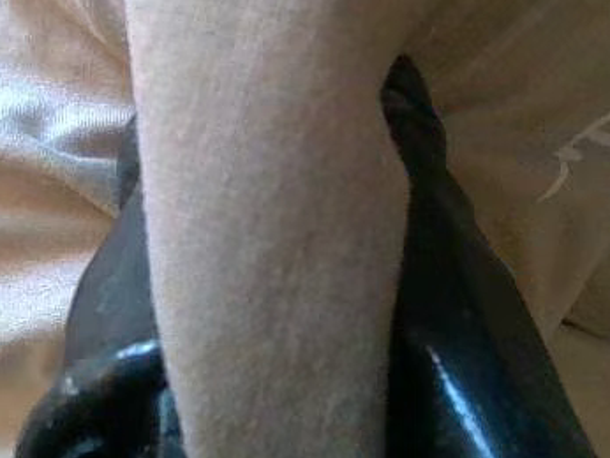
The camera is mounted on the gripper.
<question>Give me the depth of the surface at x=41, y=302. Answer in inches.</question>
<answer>4.1 inches.</answer>
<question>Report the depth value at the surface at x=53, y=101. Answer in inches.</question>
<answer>3.7 inches.</answer>
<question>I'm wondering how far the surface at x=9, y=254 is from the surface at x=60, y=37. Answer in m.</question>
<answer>0.035 metres.</answer>
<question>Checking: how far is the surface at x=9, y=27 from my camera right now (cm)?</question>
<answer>9.3 centimetres.</answer>
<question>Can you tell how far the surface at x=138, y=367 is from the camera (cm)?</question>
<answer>5.6 centimetres.</answer>
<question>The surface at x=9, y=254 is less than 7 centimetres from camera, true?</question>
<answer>Nope.</answer>
